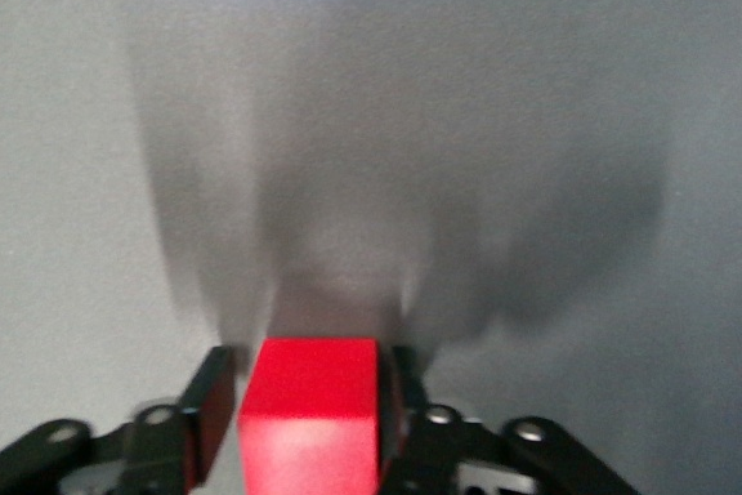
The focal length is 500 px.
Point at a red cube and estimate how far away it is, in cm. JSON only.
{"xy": [311, 428], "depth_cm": 12.3}
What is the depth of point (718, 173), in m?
0.133
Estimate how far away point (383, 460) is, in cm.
15.8
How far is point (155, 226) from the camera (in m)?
0.146
